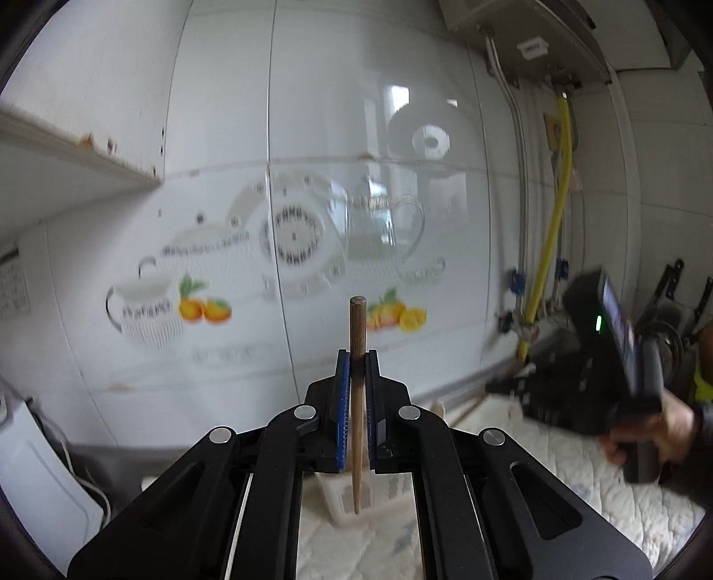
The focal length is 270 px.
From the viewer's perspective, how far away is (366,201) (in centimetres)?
32.2

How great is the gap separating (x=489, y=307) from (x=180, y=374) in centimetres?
48.7

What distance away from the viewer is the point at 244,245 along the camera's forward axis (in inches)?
11.08

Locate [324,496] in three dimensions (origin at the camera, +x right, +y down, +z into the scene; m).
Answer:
(-0.043, 0.257, 0.266)

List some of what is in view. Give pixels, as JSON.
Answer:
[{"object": "upright chopstick", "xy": [358, 402]}]

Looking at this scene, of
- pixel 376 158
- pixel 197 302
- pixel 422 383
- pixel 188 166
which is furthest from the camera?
pixel 422 383

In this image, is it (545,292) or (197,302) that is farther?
(545,292)

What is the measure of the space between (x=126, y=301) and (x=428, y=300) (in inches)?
15.90

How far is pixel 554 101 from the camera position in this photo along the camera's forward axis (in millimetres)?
417

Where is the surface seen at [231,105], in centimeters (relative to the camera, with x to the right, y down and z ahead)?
(-14.5, -20.9, 23.6)

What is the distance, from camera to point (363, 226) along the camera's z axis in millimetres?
327

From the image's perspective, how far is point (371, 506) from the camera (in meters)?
0.282

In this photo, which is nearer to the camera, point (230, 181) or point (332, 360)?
point (230, 181)

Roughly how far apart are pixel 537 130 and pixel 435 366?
0.519 meters

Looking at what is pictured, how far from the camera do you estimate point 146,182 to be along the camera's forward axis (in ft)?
0.655

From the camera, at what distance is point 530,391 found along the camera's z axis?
0.194 m

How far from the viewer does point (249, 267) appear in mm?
289

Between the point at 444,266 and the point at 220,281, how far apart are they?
299mm
